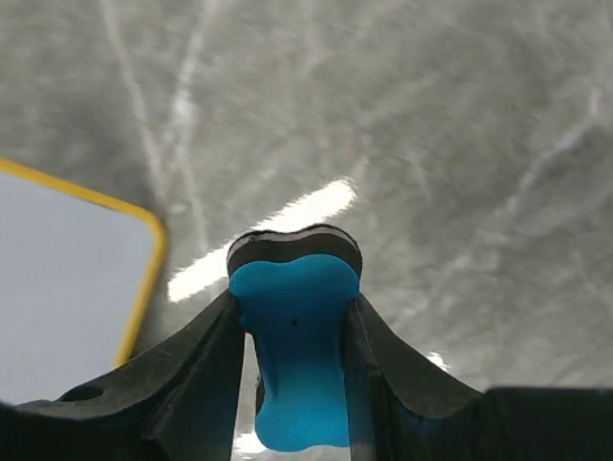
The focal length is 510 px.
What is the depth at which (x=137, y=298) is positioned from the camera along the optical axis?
0.997 ft

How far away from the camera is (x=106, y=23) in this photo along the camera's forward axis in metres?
0.288

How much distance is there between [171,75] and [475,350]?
0.705ft

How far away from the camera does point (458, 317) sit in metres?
0.247

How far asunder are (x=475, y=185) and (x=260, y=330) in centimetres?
14.5

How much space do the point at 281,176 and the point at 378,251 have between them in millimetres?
64

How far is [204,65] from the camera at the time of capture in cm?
27.2

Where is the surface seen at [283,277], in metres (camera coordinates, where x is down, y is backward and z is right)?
(0.012, -0.126, -0.006)

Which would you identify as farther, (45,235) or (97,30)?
(45,235)

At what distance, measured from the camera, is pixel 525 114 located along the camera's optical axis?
22.7 cm

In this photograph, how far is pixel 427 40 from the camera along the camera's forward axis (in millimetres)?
236

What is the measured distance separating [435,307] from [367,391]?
0.172 meters

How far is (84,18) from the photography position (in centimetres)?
29.2

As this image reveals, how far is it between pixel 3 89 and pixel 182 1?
13.6 cm

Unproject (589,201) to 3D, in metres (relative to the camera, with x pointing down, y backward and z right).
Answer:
(-0.013, -0.223, 0.125)

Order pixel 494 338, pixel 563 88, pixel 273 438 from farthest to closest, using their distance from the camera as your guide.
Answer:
1. pixel 494 338
2. pixel 563 88
3. pixel 273 438

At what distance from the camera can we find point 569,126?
22.2cm

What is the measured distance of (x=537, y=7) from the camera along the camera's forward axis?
8.67 inches

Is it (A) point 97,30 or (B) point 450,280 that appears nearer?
(B) point 450,280

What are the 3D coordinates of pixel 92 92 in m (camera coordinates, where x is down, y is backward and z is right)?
(-0.080, -0.297, -0.125)

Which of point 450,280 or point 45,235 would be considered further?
point 45,235

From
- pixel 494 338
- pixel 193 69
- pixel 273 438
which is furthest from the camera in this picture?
pixel 193 69

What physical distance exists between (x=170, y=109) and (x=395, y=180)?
130 millimetres
